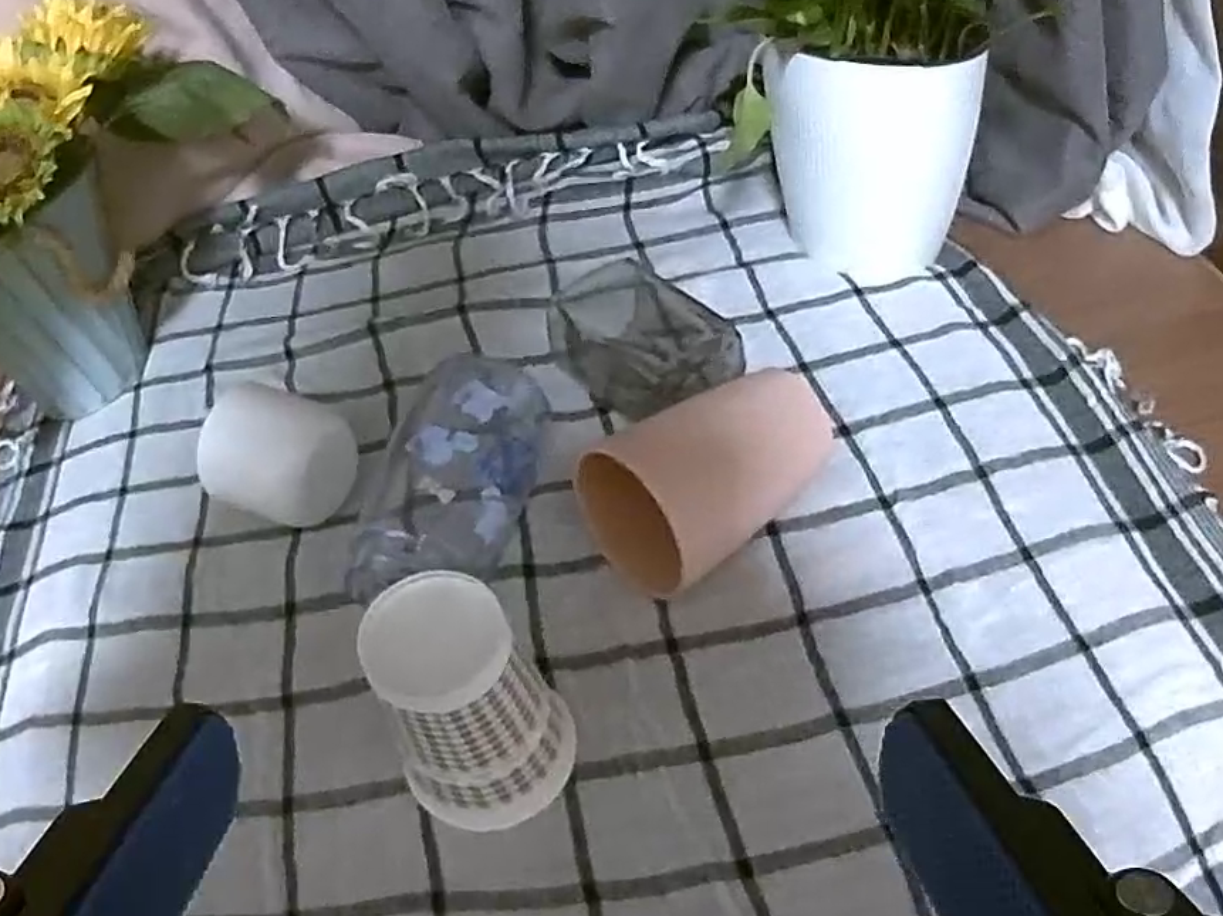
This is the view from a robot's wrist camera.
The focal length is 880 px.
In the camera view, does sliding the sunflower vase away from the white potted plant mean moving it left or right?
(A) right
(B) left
B

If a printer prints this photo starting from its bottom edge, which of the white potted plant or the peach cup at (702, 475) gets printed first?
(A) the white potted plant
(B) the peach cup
B

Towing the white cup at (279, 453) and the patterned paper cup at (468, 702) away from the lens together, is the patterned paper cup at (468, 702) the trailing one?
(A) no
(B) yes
B

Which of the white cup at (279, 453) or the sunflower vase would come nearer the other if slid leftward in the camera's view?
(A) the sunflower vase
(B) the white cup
B

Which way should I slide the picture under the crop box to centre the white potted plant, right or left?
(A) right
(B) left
B

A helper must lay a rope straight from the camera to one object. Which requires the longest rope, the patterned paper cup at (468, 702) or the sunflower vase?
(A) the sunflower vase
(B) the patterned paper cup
A

